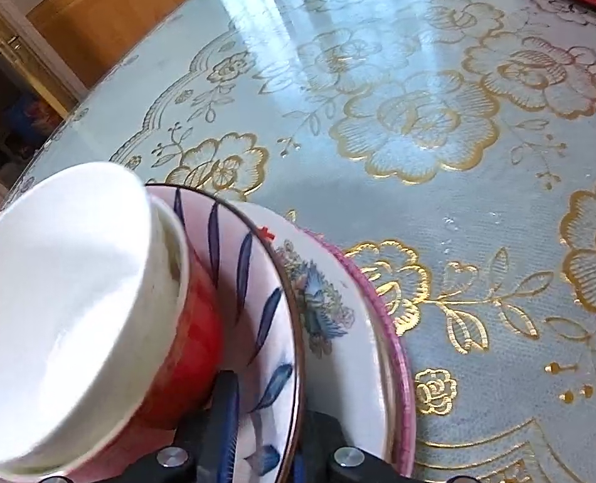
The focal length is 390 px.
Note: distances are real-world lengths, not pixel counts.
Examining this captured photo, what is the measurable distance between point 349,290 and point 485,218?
0.102 meters

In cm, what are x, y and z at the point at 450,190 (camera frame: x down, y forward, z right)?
(-2.9, 19.6, 8.3)

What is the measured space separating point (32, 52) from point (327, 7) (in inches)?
99.85

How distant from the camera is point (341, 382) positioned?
106 mm

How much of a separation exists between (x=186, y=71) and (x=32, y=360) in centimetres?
35.4

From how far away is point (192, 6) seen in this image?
56.4 cm

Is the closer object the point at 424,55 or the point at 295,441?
the point at 295,441

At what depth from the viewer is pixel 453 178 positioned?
0.199 meters

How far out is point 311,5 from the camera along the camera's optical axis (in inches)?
15.49

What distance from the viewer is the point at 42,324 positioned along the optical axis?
0.462ft

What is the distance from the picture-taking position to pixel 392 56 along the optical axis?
0.283m

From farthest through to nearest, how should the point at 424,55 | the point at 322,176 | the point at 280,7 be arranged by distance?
the point at 280,7
the point at 424,55
the point at 322,176

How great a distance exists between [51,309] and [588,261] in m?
0.252

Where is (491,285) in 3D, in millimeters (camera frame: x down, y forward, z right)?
(18, 161, 90)

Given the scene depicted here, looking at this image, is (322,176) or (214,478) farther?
(322,176)

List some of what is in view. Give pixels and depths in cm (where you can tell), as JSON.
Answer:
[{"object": "pink-rimmed plate", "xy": [390, 337]}, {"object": "white floral plate", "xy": [327, 300], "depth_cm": 12.4}]

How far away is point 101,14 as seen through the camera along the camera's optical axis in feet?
5.317

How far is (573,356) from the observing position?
0.427ft
